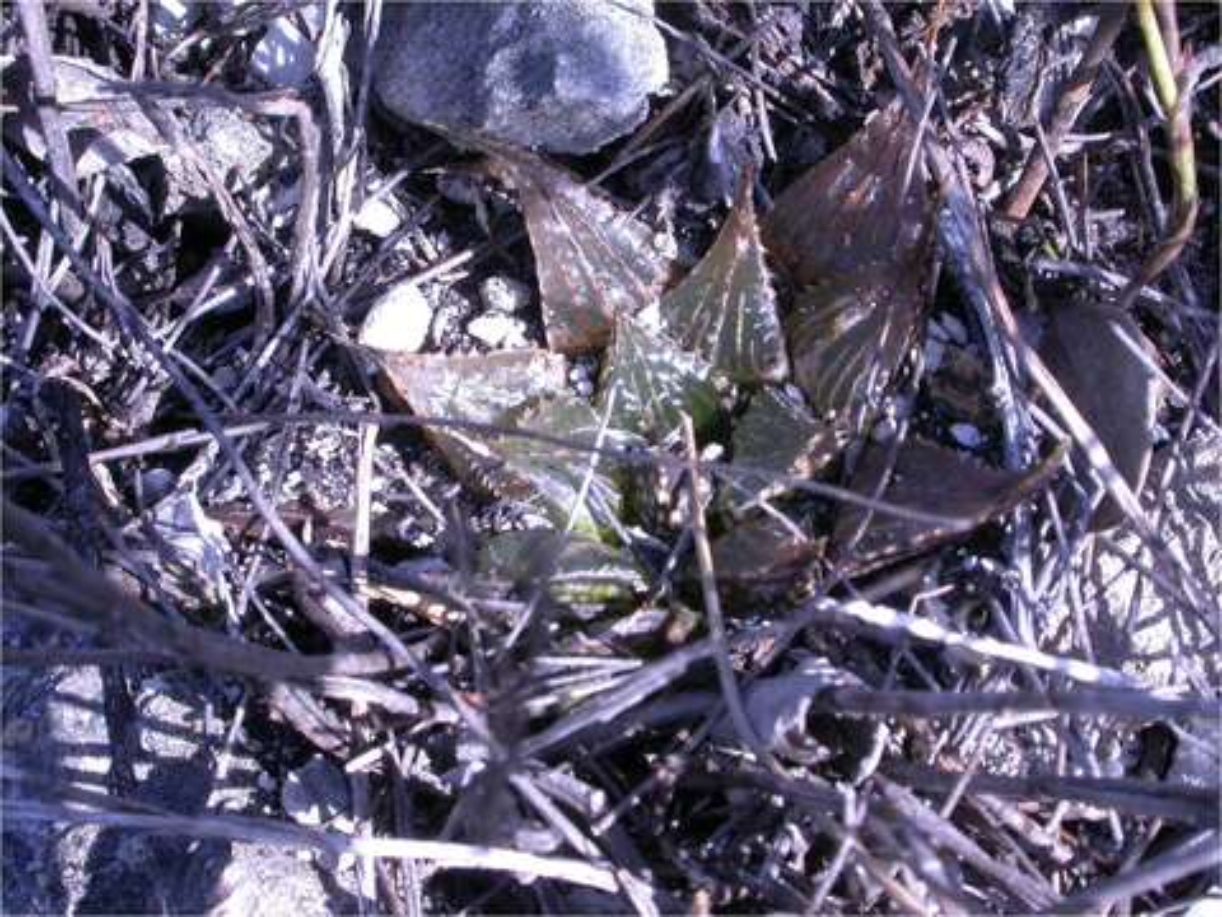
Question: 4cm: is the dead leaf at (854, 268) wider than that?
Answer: no

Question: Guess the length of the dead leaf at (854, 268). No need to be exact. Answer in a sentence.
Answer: The object referred to as the dead leaf at (854, 268) is roughly 3cm long.

